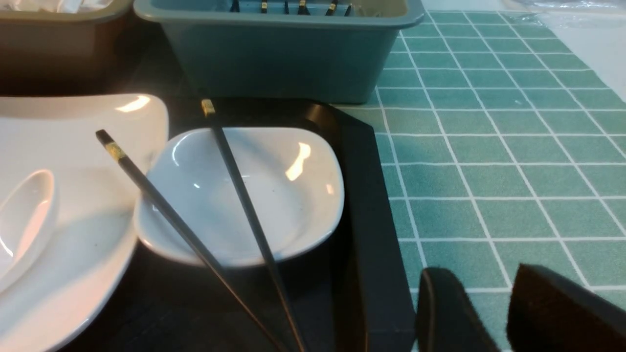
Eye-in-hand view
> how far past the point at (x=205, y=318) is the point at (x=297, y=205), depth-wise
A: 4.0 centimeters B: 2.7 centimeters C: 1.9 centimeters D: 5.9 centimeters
D
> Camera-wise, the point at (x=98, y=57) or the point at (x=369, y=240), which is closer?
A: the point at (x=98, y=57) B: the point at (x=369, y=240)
B
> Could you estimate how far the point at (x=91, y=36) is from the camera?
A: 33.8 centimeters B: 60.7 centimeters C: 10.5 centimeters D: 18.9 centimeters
A
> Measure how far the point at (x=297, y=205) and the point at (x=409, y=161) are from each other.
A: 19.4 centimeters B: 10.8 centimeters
B
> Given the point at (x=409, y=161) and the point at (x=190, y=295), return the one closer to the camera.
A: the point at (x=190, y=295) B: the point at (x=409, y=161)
A
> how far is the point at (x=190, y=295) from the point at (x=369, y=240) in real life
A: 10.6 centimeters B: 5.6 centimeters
A
